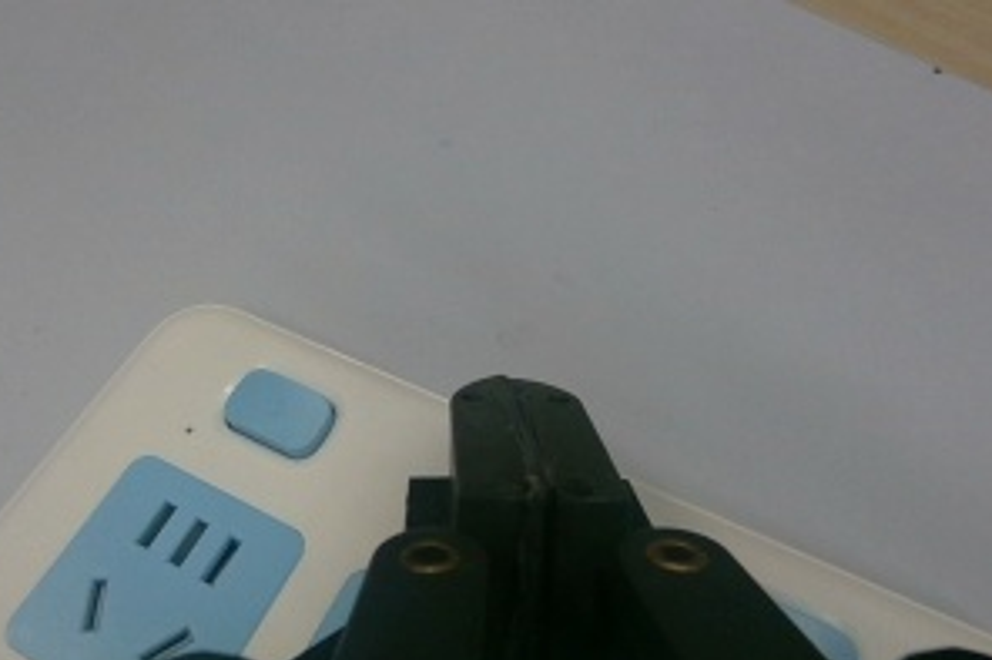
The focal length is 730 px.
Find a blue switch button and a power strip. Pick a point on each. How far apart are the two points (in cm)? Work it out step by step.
Blue switch button: pixel (279, 413), depth ~ 12.0 cm
Power strip: pixel (186, 534), depth ~ 11.2 cm
Difference across the image ~ 2.2 cm
Depth difference = 12.0 - 11.2 = 0.8 cm
Total distance = sqrt(difference across the image**2 + depth difference**2) = sqrt(2.2**2 + 0.8**2) = 2.3 cm
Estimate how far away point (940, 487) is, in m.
0.14
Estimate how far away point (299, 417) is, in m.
0.12
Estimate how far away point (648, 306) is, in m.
0.17
